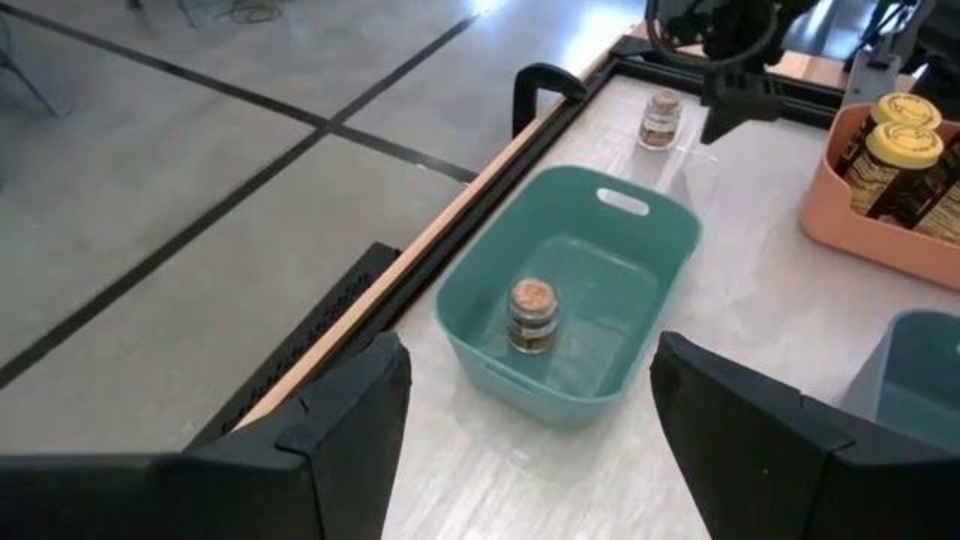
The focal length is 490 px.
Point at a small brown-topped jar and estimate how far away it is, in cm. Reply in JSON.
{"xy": [531, 306], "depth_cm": 35.5}
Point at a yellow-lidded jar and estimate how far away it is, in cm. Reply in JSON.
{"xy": [902, 152], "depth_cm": 38.4}
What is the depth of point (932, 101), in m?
0.510
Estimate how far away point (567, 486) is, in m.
0.331
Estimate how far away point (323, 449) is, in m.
0.062
